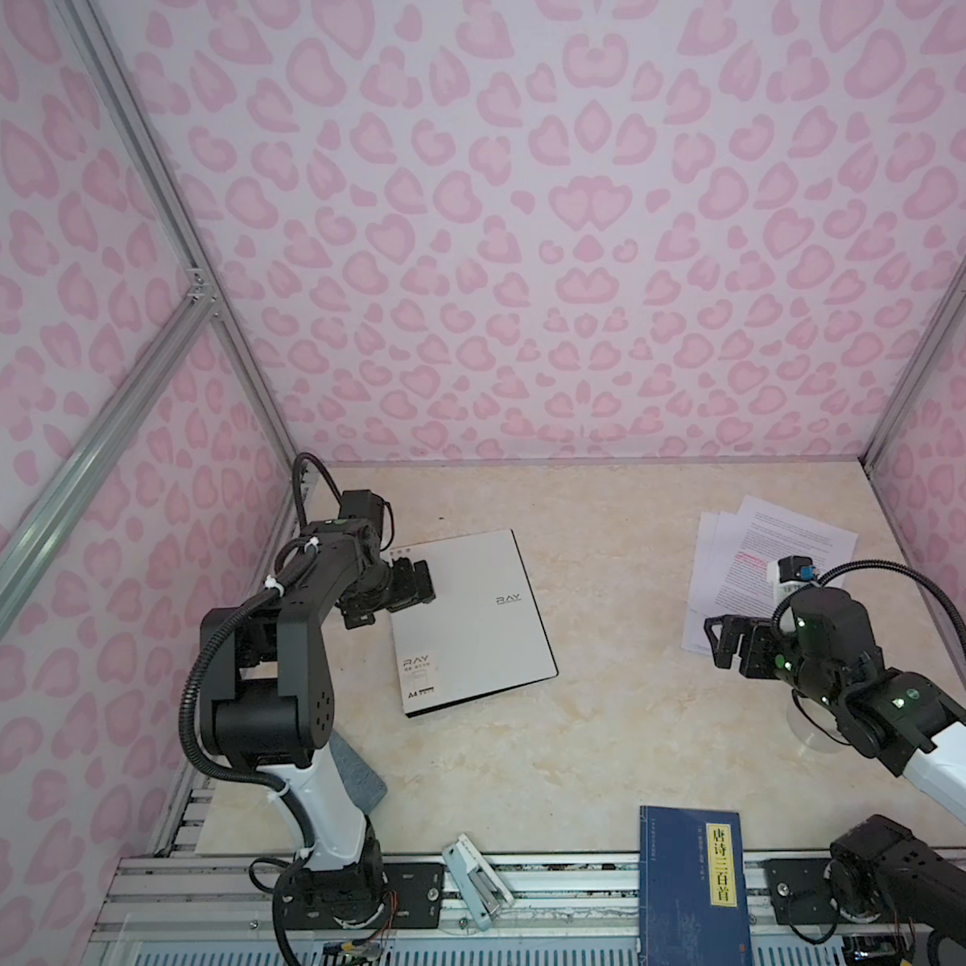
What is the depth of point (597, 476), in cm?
121.3
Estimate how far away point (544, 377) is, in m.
1.11
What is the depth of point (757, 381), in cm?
112.3
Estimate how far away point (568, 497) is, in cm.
117.7
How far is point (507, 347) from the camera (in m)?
1.06
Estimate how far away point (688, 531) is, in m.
1.12
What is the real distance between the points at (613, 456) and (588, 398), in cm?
16.6
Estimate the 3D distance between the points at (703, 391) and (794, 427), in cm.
22.2
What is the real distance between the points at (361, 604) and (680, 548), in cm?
56.3
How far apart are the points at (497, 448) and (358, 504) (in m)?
0.48
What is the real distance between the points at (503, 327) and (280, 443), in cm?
50.5
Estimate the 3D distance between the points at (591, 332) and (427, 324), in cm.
28.2
